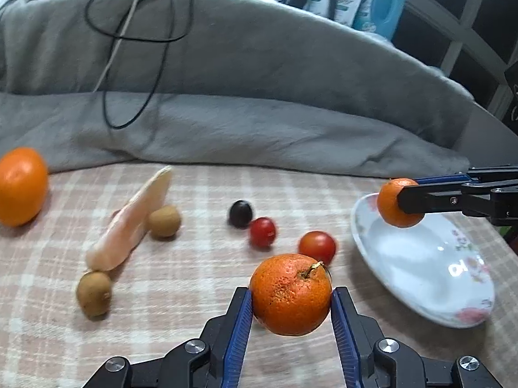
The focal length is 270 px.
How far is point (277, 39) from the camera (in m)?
0.270
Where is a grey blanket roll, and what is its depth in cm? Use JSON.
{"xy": [217, 116], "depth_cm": 27.6}
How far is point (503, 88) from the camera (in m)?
1.334
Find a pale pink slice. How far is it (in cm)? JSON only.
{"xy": [131, 225], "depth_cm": 17.8}
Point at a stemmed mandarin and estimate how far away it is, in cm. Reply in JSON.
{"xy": [291, 294], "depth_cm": 11.3}
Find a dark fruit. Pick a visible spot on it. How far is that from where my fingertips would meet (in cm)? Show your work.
Where the fingertips would meet: pixel (291, 295), depth ≈ 13.1 cm
Dark fruit: pixel (240, 214), depth ≈ 23.1 cm
Ahead = object depth − fingertip depth = 23.1 − 13.1 = 10.0 cm
Right of the fingertips ≈ -4.4 cm
Down from the fingertips ≈ -4.4 cm
Straight-line distance = √(ahead² + right² + down²) = √(10.0² + (-4.4)² + (-4.4)²) = 11.8 cm
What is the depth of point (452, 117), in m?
0.431
